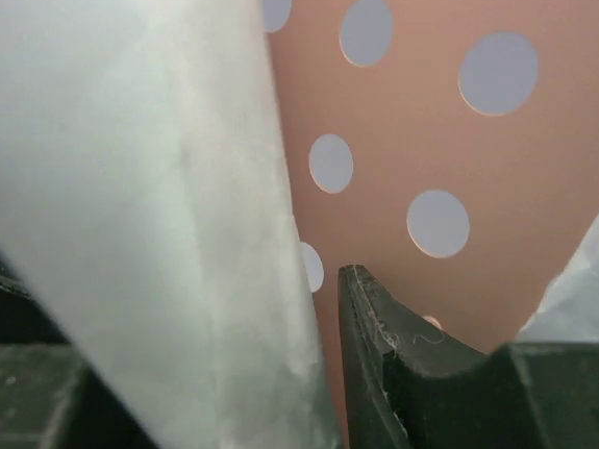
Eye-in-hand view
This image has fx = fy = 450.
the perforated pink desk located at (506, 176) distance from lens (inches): 4.4
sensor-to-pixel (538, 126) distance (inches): 4.1
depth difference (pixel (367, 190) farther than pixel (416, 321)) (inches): 2.1
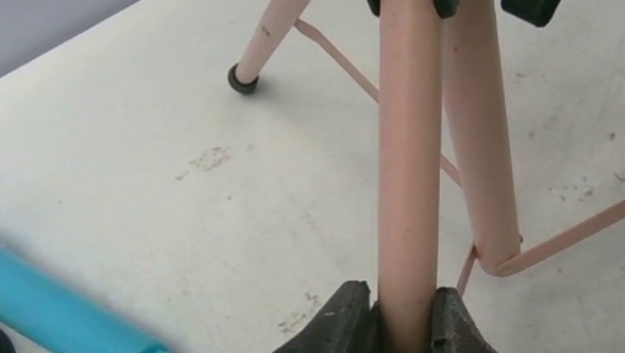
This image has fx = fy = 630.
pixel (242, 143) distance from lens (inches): 16.7
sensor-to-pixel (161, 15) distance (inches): 21.2
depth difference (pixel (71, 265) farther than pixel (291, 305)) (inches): 2.7
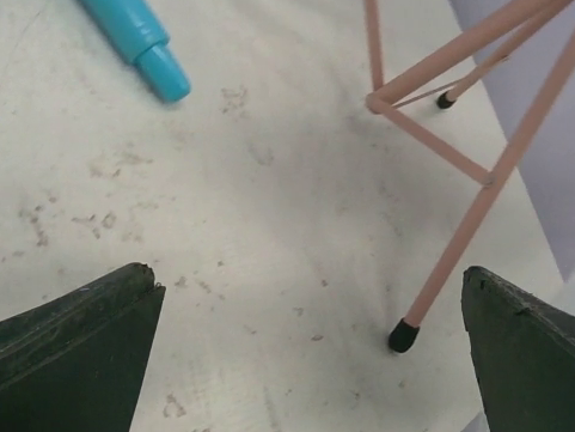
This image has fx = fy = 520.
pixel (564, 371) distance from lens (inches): 3.2
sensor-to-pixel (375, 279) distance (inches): 17.5
